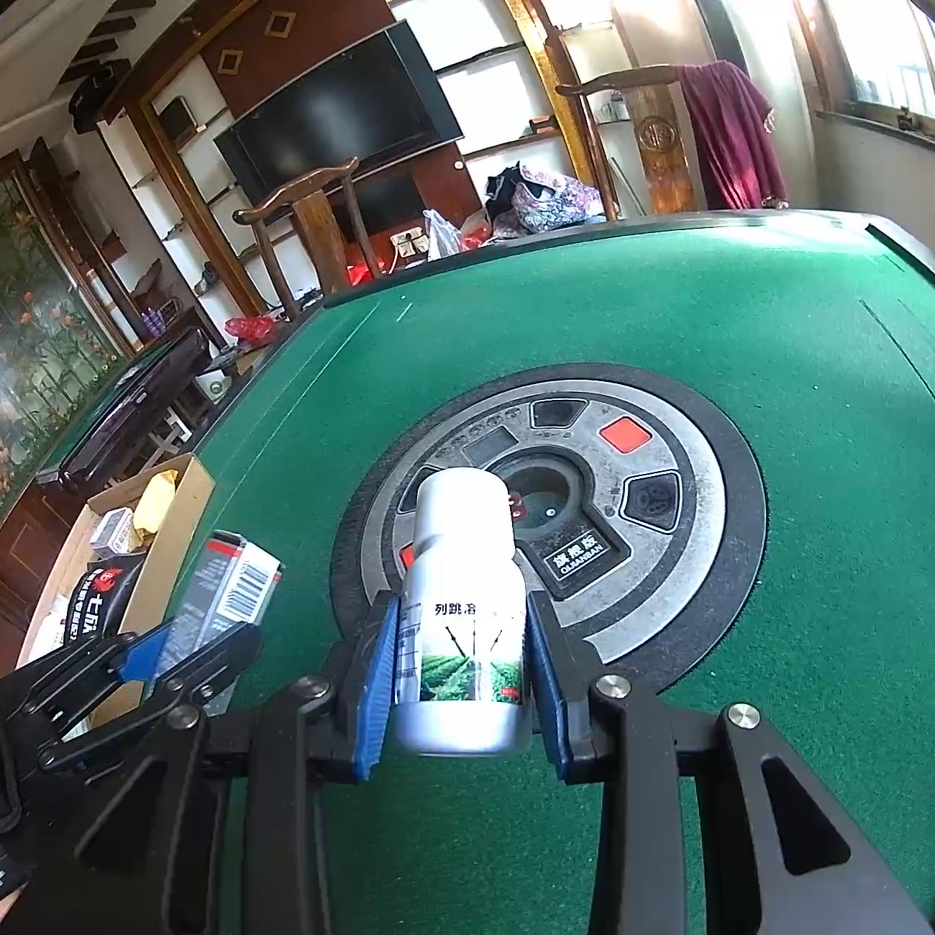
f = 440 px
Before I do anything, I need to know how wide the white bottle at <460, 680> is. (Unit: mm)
That'd be about 30 millimetres.

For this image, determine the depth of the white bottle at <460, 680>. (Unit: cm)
The white bottle at <460, 680> sits about 9.1 centimetres away.

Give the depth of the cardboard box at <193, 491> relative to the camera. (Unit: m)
Roughly 0.335 metres.

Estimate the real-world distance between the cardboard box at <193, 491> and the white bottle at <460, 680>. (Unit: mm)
About 341 millimetres apart.

